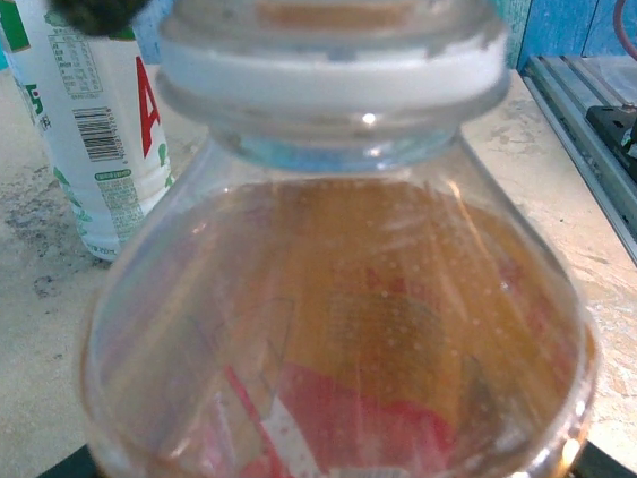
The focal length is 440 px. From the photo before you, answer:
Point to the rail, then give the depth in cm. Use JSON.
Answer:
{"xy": [620, 173], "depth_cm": 34.4}

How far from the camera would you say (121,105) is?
227 mm

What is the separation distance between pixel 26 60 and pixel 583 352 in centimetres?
29.7

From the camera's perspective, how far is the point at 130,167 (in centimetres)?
24.4

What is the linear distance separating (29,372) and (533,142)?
0.407 metres

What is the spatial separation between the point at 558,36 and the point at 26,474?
2.288 feet

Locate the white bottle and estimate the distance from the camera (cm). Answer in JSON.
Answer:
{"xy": [88, 118], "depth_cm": 22.2}

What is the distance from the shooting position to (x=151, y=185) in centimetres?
25.8

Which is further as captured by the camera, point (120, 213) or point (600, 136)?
point (600, 136)

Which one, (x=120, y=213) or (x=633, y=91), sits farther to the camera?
(x=633, y=91)

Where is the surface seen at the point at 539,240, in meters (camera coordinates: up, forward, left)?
(-0.001, 0.279, -0.142)

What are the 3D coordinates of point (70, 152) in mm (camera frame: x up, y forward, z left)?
(45, 232, 128)

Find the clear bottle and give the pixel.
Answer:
[332,344]

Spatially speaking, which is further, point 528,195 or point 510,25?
point 510,25

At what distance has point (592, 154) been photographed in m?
0.380

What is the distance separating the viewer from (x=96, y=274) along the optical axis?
274 mm

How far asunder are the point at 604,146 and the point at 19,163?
0.522 metres

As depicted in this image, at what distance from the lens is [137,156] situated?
0.245 metres

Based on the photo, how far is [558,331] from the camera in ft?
0.724

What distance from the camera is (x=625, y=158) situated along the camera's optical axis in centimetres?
35.0
